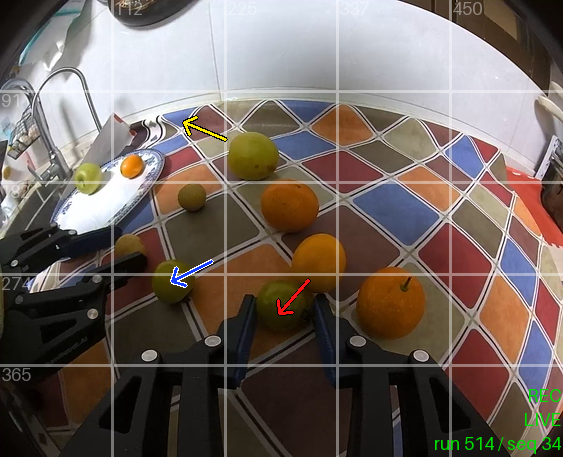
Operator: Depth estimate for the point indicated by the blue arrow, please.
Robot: 4.7 inches.
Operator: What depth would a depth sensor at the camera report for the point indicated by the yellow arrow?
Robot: 12.1 inches.
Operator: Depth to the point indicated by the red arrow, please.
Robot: 4.3 inches.
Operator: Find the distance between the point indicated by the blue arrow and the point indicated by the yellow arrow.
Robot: 12.5 inches.
